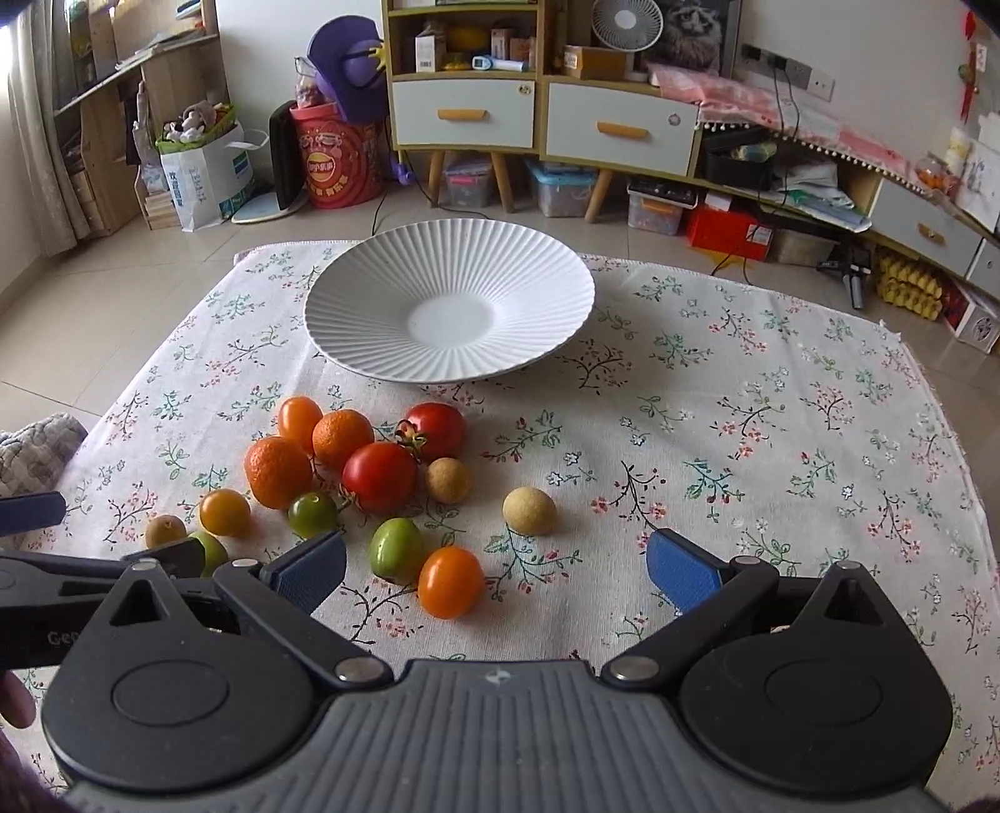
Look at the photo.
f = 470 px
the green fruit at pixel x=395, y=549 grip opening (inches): 1.1
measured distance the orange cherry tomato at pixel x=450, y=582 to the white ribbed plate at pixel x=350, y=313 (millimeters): 213
